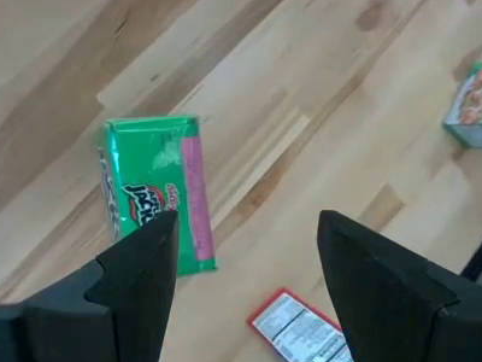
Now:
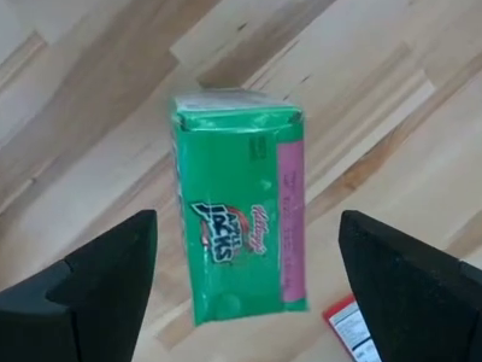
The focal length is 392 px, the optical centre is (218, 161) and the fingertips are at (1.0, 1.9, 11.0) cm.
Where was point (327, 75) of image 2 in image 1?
[225, 113]
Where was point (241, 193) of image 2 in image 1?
[157, 175]
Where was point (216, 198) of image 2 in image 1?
[139, 180]
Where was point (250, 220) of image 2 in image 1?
[165, 195]
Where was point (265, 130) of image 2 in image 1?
[171, 129]
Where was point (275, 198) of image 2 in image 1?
[182, 178]
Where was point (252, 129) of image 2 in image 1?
[162, 129]
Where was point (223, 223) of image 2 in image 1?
[146, 199]
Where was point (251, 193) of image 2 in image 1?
[164, 175]
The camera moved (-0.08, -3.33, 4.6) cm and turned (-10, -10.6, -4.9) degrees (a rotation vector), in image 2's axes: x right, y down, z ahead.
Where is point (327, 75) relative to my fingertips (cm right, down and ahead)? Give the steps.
Same point in image 1: (225, 113)
Lens distortion: small
Without the rotation = (225, 113) rotated by (10, 10.6, 4.9) degrees = (308, 43)
Disparity in y = 43 - 75 = -32 px
Pixels from centre = 43 - 161 = -118 px
Depth = (focal length · move down - pixels from centre · move ahead) / disparity = (392 · (-3.33) - (-118) · 4.6) / (-32) = (-1305.36 - (-542.8)) / (-32) = -762.56 / (-32) = 23.8 cm
Right of the camera = (x - centre x) · depth / focal length = (327 - 218) · 23.8 / 392 = 6.6 cm
Down from the camera = (y - centre y) · depth / focal length = (75 - 161) · 23.8 / 392 = -5.2 cm
Offset = (right, down, depth) - fingertips = (6.6, -5.2, 23.8) - (1.0, 1.9, 11.0) = (5.6, -7.1, 12.8) cm
Between the fingers? no
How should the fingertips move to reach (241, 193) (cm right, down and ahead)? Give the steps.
Same point in image 1: (157, 175)
Lens distortion: small
Without the rotation = (157, 175) rotated by (10, 10.6, 4.9) degrees = (232, 104)
Disparity in y = 104 - 193 = -89 px
Pixels from centre = 104 - 161 = -57 px
Depth = (focal length · move down - pixels from centre · move ahead) / disparity = (392 · (-3.33) - (-57) · 4.6) / (-89) = (-1305.36 - (-262.2)) / (-89) = -1043.16 / (-89) = 11.7 cm
Right of the camera = (x - centre x) · depth / focal length = (241 - 218) · 11.7 / 392 = 0.7 cm
Down from the camera = (y - centre y) · depth / focal length = (193 - 161) · 11.7 / 392 = 1.0 cm
Offset = (right, down, depth) - fingertips = (0.7, 1.0, 11.7) - (1.0, 1.9, 11.0) = (-0.3, -0.9, 0.7) cm
Between the fingers? maybe
